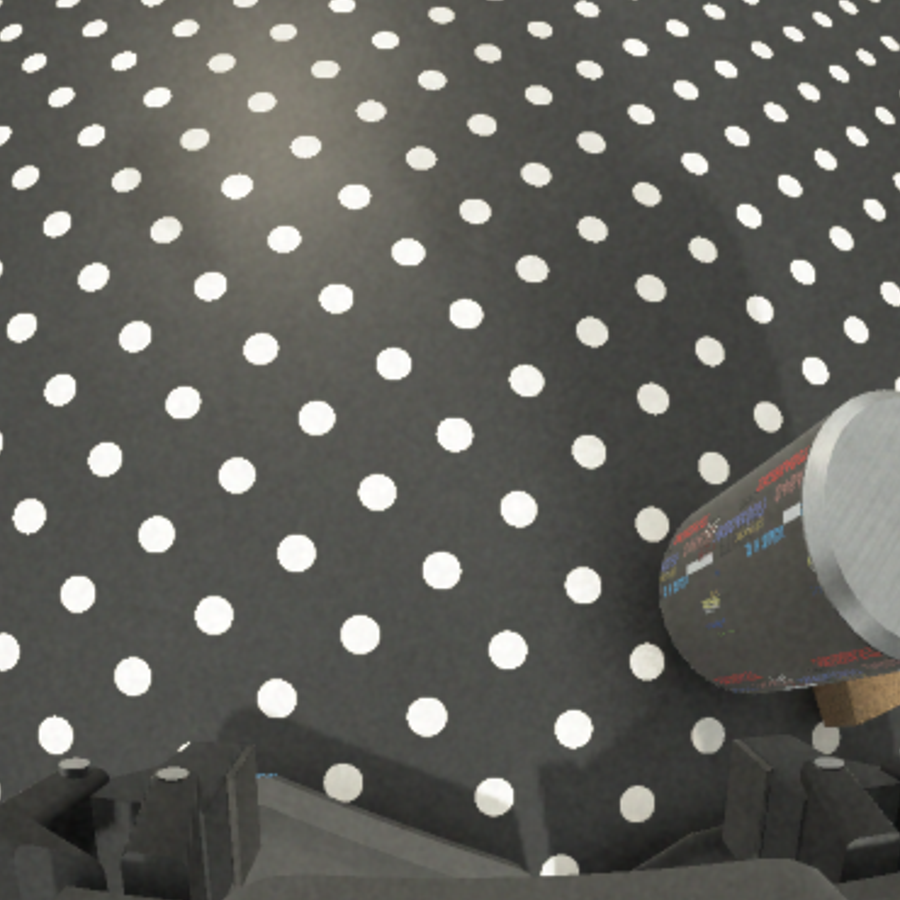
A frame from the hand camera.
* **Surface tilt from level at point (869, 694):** 0°
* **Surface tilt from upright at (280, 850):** 90°
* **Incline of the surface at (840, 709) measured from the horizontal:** 89°
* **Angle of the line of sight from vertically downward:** 21°
